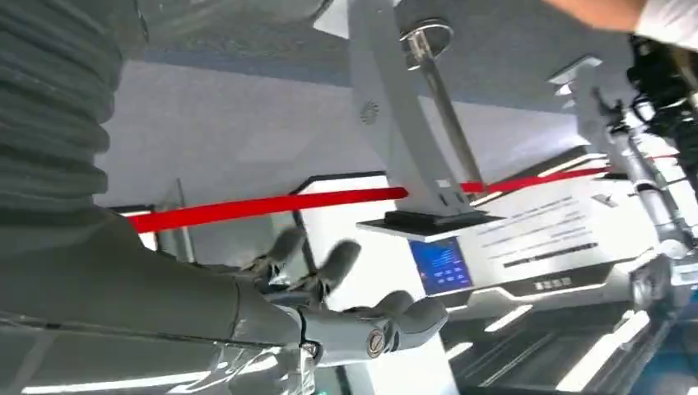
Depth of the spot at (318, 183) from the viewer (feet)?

11.4

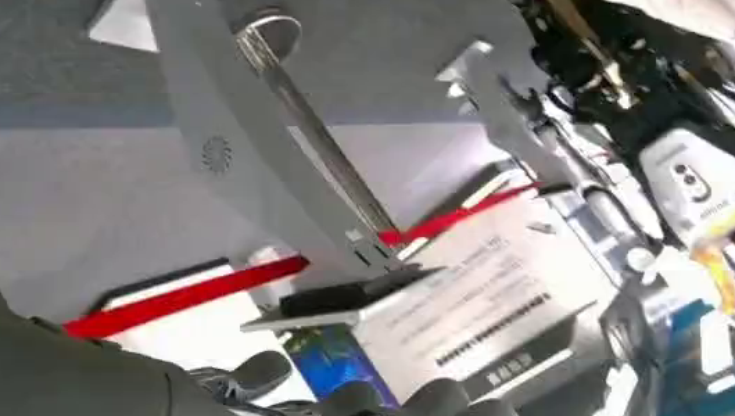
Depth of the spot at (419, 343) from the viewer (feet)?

29.3

